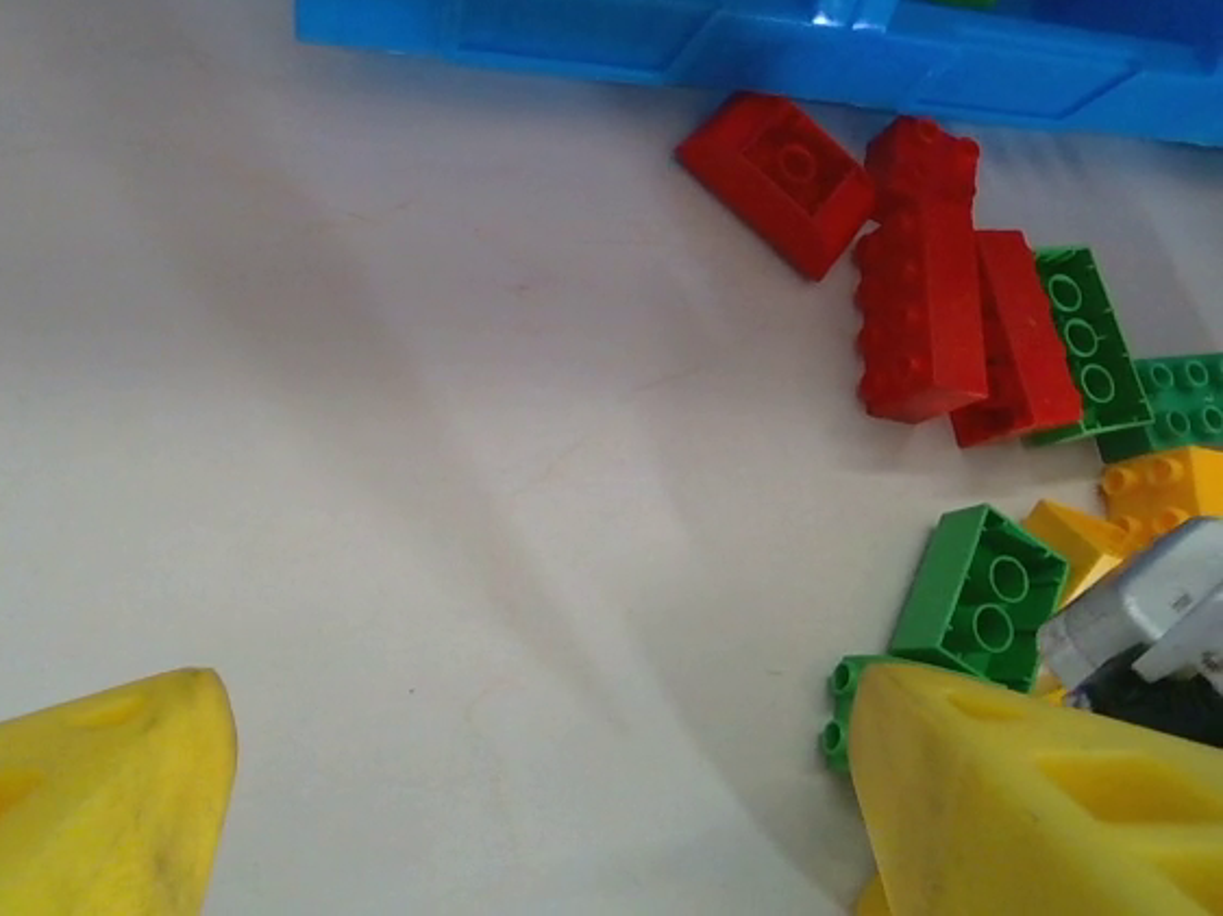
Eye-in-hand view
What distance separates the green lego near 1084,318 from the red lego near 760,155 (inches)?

5.0in

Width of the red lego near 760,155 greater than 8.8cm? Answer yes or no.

no

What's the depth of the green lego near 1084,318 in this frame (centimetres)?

28.7cm

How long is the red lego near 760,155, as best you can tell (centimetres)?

5.8cm

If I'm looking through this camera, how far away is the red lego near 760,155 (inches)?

10.6in

